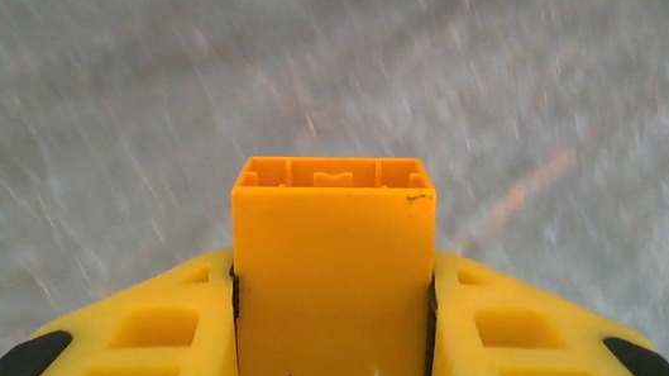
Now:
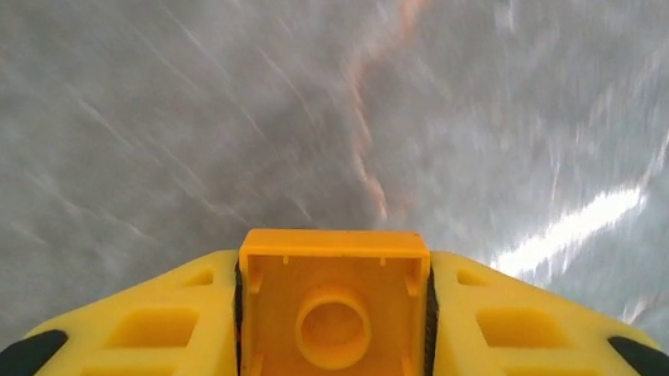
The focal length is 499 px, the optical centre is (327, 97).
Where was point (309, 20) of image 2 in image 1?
[443, 207]
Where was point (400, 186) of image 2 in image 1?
hidden
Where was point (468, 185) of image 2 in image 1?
hidden
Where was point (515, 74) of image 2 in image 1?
[548, 266]
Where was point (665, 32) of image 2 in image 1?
[636, 264]
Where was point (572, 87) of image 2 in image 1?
[578, 282]
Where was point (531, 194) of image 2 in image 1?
hidden
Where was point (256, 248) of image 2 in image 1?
moved
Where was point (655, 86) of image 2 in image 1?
[624, 294]
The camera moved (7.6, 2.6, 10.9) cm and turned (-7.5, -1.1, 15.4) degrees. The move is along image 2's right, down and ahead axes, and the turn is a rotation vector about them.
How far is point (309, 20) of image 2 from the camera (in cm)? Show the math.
Same point in image 1: (443, 207)
Lens distortion: small
Without the rotation = (443, 207) rotated by (7.5, 1.1, -15.4) degrees = (467, 106)
Shift in x = 467 − 309 = 158 px
Pixels from centre = 467 − 327 = 140 px
Depth = (focal length × move right − pixels from centre × move ahead) ÷ shift = (499 × 7.6 − 140 × 10.9) ÷ 158 = (3792.4 − 1526) ÷ 158 = 2266.4 ÷ 158 = 14.3 cm
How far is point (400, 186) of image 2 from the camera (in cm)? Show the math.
Same point in image 1: hidden, so can't triangulate
Depth by eye ≈ 13.8 cm
